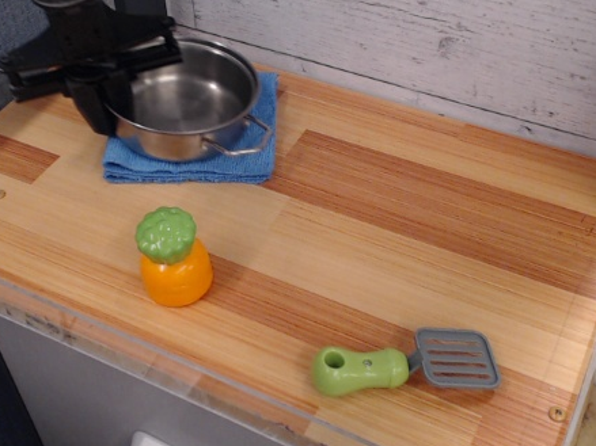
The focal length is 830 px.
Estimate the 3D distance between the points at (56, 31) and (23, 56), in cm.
3.4
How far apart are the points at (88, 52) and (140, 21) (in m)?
0.036
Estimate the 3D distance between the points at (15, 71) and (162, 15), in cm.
8.9
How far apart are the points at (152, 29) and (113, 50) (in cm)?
2.6
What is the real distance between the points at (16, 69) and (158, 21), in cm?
8.4
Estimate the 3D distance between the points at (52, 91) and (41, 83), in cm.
0.9
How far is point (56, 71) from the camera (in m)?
0.485
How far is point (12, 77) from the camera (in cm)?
47.3
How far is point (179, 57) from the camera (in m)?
0.494
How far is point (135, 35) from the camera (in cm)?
47.0
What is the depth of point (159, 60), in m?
0.491
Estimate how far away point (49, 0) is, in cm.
42.5
